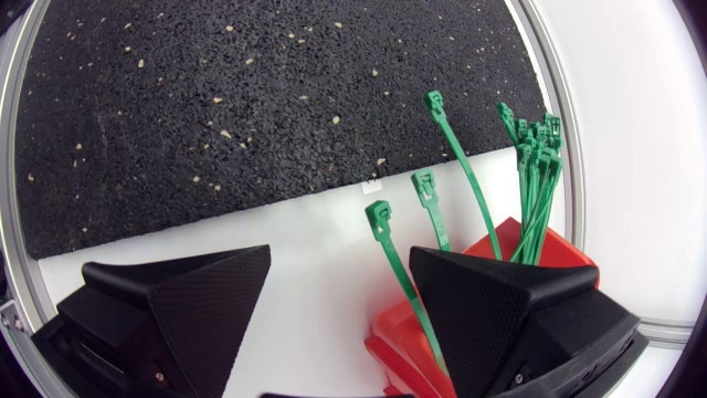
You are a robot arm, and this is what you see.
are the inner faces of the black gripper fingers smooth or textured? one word Textured
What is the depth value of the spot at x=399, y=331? 11.0 centimeters
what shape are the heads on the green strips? They're small and roughly rectangular, with an opening through them.
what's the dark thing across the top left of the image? a black speckled mat
